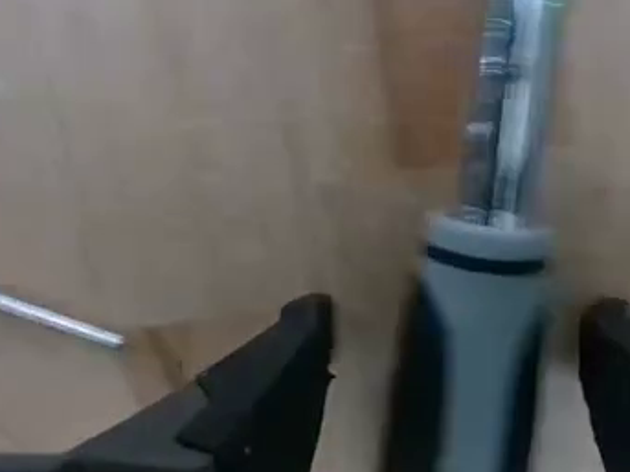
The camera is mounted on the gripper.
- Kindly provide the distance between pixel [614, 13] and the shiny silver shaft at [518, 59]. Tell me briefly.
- That's roughly 1.4 cm.
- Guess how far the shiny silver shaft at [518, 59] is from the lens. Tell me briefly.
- 7.5 cm.
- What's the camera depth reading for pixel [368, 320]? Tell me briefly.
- The depth is 9.0 cm.
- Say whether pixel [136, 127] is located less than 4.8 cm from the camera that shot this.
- no
